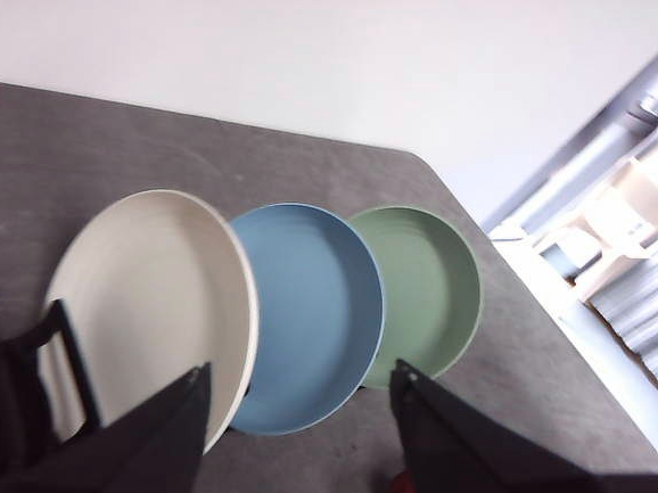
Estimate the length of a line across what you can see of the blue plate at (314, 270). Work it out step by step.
True size ≈ 18.5 cm
Edges: (307, 205), (307, 426)
Size in pixels = 426 − 205 = 221 px
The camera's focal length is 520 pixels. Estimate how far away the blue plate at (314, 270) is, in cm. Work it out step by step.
Depth = focal length × true size ÷ size in pixels = 520 × 18.5 ÷ 221 = 43.5 cm
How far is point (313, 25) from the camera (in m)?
0.739
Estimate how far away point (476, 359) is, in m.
0.752
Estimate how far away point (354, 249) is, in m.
0.431
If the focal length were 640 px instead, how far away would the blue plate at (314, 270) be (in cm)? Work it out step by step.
Depth = focal length × true size ÷ size in pixels = 640 × 18.5 ÷ 221 = 53.6 cm
